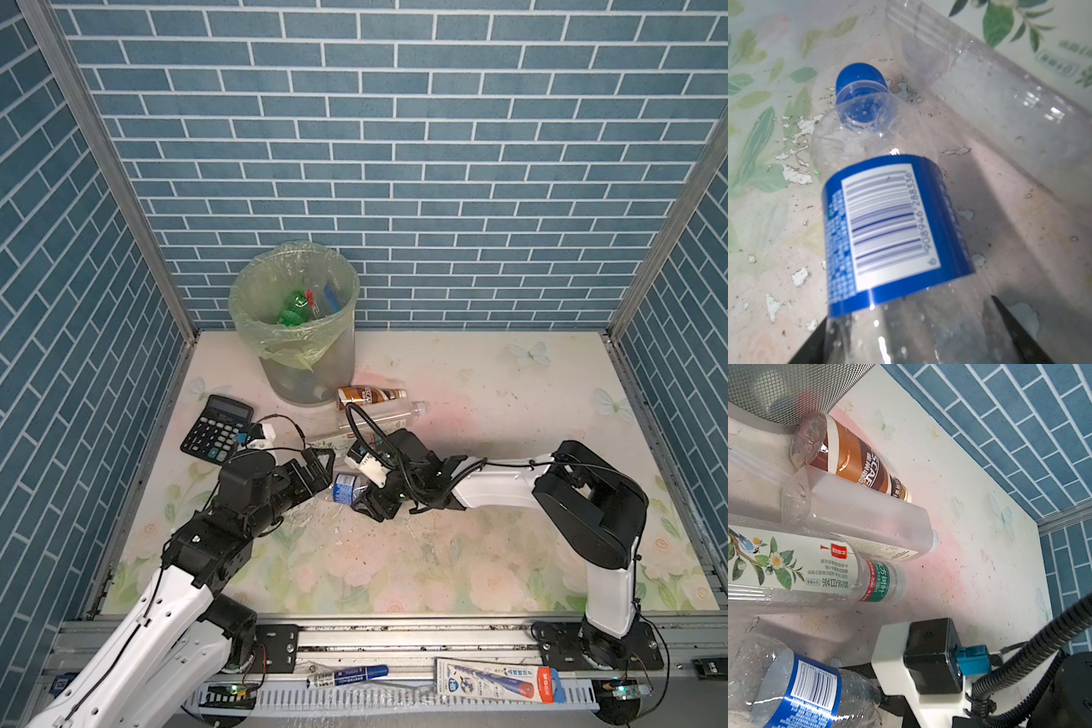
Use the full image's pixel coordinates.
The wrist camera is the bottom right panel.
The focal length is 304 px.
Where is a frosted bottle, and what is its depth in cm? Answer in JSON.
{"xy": [862, 513], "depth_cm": 30.3}
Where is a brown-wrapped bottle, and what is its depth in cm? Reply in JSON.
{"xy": [848, 461], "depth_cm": 30.5}
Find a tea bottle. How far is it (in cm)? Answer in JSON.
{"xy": [778, 564], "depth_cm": 21.9}
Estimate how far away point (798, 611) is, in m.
0.289
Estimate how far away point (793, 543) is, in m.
0.233
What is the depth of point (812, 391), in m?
0.289
